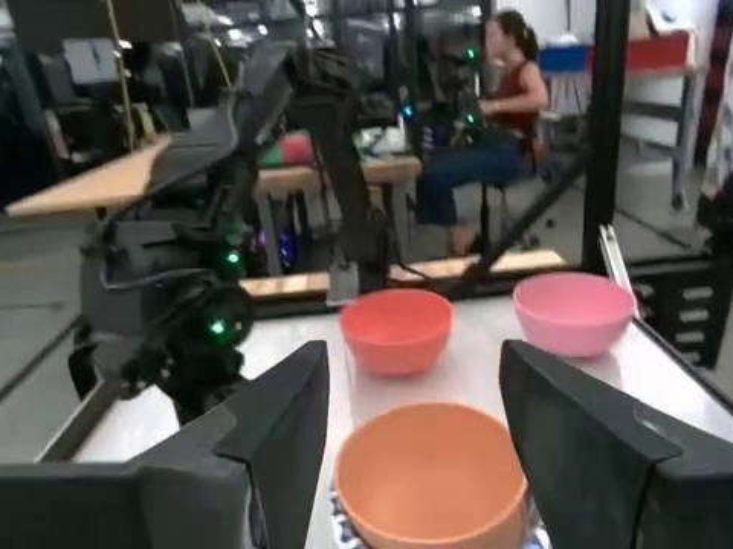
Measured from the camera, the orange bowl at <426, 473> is 1.5 ft away.
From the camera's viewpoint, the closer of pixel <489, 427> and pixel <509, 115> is pixel <489, 427>.
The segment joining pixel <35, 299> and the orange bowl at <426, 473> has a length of 8.7 ft.
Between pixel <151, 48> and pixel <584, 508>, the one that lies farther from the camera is pixel <151, 48>.
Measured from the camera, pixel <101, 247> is 1.1 ft away.
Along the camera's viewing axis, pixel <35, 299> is 8.1 ft out.
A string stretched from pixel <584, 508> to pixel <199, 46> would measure 13.1 ft.
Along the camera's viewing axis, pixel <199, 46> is 11.5 ft out.
